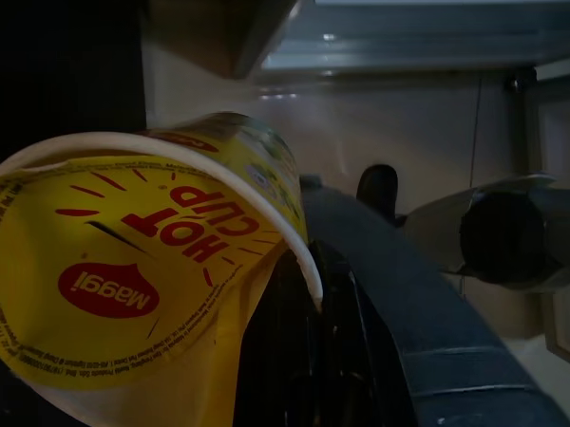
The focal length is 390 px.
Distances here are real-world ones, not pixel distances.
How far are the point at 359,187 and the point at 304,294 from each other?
652 mm

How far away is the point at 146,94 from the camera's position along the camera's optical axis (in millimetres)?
629

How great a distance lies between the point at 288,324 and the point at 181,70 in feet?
2.084

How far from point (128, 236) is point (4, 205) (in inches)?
1.53

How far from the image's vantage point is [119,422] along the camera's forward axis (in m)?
0.110

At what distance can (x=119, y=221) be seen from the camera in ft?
0.372

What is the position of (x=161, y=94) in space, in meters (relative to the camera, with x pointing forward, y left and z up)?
(0.632, 0.202, 0.195)

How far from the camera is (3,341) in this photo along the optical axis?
93 mm

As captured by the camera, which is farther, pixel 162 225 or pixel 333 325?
pixel 162 225

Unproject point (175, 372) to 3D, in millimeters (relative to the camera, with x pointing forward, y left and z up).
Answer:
(124, 35, -52)

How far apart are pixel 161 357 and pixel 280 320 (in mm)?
71

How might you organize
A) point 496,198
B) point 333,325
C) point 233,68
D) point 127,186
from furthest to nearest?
point 233,68, point 496,198, point 127,186, point 333,325

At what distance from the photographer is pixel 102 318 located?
11.7cm

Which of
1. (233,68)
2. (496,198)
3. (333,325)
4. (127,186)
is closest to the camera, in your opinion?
(333,325)

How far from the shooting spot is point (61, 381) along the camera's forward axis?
0.344 feet

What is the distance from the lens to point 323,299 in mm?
77

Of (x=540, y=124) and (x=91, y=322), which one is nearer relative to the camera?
(x=91, y=322)

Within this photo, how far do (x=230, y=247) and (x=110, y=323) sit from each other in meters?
0.045

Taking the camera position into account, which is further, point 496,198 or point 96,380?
point 496,198

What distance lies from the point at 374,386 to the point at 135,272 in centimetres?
8.7

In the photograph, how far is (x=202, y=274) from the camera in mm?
135

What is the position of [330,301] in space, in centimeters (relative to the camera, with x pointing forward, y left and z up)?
(7.6, -0.9, -1.7)

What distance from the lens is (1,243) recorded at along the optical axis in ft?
0.284
